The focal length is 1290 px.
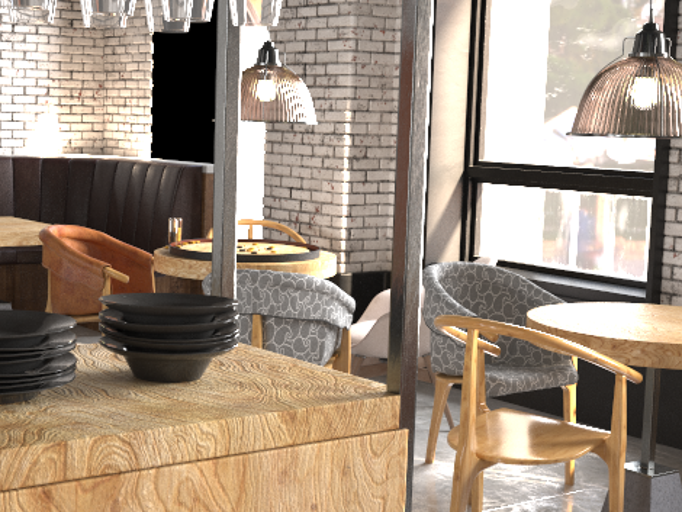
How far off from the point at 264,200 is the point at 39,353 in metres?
6.15

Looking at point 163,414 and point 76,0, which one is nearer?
point 163,414

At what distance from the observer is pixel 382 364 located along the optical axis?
6.52 m

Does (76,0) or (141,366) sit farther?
(76,0)

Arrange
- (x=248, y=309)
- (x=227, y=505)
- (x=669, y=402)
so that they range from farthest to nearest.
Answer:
(x=669, y=402) → (x=248, y=309) → (x=227, y=505)

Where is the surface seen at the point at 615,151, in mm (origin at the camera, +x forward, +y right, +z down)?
(6828, 1423, -543)

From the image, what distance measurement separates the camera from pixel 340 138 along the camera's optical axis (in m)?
7.55

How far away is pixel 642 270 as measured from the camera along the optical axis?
22.1 ft

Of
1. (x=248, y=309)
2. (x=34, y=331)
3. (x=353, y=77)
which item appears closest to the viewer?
(x=34, y=331)

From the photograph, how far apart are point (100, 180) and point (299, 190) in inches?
87.7

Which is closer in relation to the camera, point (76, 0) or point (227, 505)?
point (227, 505)

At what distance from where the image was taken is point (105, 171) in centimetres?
948

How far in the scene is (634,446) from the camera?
622 cm

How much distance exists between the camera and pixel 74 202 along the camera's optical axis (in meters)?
9.53

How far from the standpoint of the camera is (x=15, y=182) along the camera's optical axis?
950cm

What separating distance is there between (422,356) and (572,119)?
1.63m

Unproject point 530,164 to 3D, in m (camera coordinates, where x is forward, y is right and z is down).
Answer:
(7.23, 1.04, -0.51)

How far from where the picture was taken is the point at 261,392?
7.41ft

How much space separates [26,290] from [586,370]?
4325mm

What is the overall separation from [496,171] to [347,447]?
5.30 m

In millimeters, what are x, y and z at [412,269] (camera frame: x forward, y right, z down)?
(2266, 124, 23)

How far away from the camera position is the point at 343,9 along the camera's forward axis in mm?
7486

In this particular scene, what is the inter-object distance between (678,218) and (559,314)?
1.54 metres
